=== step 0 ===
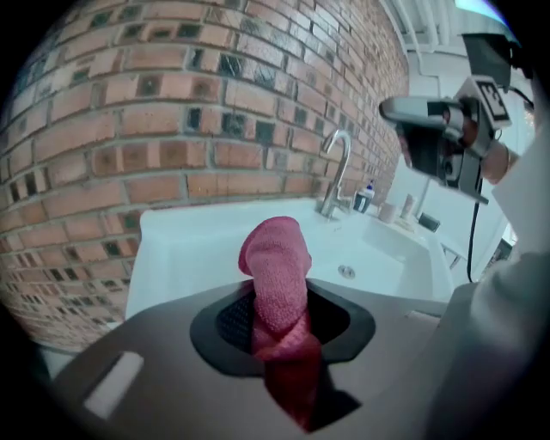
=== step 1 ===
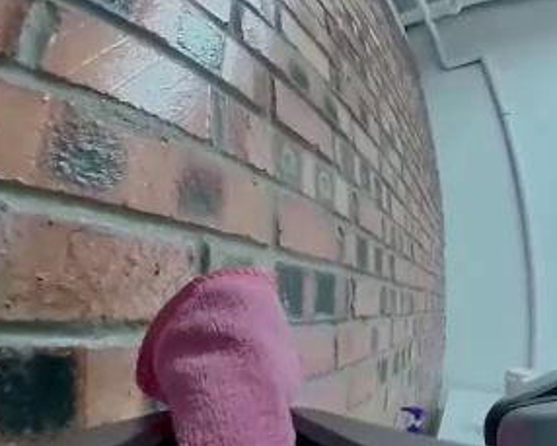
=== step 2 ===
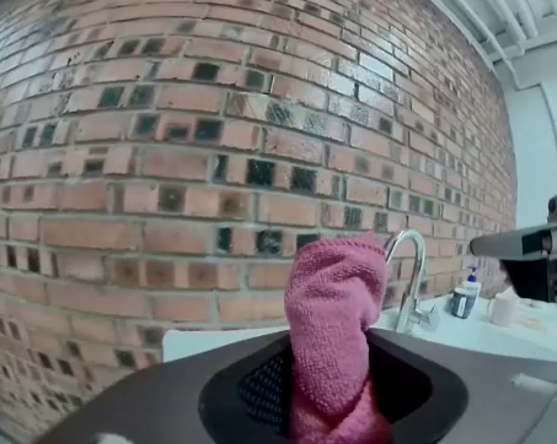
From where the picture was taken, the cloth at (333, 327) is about 2.4 inches away.
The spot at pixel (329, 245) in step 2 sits 3.5 inches from the camera.
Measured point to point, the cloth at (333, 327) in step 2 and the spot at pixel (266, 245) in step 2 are 10.9 inches apart.
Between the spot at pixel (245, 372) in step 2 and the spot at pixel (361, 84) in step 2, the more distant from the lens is the spot at pixel (361, 84) in step 2.
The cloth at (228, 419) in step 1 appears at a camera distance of 2.7 inches.
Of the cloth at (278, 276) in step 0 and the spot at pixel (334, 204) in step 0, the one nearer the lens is the cloth at (278, 276) in step 0.
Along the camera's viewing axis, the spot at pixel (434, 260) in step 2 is 17.0 inches out.
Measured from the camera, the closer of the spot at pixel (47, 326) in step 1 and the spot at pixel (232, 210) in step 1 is the spot at pixel (47, 326) in step 1.
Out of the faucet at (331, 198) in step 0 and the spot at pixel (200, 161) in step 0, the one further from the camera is the faucet at (331, 198) in step 0.
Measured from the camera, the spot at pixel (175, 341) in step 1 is 3.3 inches away.
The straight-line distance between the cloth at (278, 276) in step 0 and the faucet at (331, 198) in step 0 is 15.4 inches.
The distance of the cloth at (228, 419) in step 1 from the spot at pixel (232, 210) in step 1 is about 6.1 inches.
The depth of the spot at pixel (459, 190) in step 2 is 17.9 inches.
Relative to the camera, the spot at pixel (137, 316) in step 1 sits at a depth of 5.4 inches.
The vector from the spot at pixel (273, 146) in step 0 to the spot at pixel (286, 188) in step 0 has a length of 5.0 inches.
